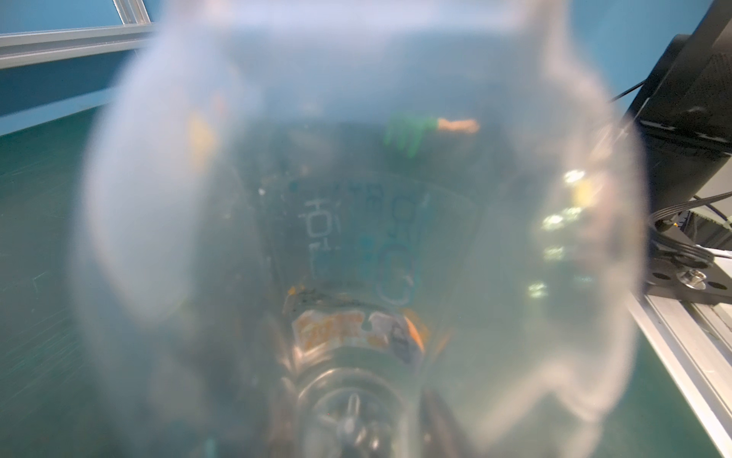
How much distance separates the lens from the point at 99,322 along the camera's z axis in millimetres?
126

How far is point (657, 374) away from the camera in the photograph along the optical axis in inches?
5.73

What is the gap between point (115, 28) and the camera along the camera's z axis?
16.89 inches

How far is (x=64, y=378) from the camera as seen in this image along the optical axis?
12.5 cm

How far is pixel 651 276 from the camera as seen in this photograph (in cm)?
19.1

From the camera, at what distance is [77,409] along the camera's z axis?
116mm

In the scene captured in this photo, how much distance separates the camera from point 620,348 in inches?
5.67

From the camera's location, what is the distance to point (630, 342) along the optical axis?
0.519 ft

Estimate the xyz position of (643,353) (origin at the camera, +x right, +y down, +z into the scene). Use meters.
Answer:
(0.169, 0.065, 0.154)

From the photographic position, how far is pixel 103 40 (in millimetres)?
413

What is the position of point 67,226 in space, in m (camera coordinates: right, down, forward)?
(-0.225, -0.008, 0.194)

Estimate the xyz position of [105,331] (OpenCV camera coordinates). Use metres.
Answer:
(-0.123, 0.041, 0.121)
